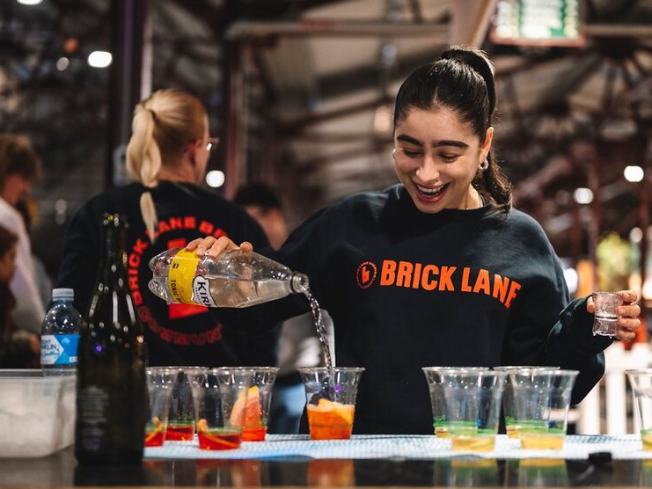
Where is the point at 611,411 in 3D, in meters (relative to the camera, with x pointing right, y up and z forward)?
(1.89, -1.10, 6.60)

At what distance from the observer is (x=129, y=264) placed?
3.27 meters

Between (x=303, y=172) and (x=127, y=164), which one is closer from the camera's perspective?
(x=127, y=164)

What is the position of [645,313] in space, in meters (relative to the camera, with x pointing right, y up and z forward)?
(4.38, -0.95, 13.65)

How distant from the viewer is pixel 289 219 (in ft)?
69.4

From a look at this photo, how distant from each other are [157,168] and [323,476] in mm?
1907

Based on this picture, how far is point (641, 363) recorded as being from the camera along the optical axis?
7.02 meters

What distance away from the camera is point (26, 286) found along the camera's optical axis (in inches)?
189

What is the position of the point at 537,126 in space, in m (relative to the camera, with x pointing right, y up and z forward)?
(4.36, 2.44, 20.57)

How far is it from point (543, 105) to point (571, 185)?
238 inches

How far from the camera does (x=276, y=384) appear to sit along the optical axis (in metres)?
5.12

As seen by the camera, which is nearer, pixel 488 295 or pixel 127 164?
pixel 488 295

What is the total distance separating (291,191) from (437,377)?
20.4 metres

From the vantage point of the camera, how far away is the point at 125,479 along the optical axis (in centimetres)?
158

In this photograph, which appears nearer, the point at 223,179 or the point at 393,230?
the point at 393,230

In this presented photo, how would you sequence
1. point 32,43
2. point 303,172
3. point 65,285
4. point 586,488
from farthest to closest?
point 303,172
point 32,43
point 65,285
point 586,488

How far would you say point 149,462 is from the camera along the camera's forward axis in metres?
1.77

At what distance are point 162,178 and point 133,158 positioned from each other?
0.12 meters

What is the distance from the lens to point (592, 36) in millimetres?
10931

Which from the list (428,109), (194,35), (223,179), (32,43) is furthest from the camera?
(32,43)

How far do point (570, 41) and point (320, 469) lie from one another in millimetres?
7573

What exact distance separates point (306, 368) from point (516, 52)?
23.8ft

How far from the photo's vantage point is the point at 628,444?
2021mm
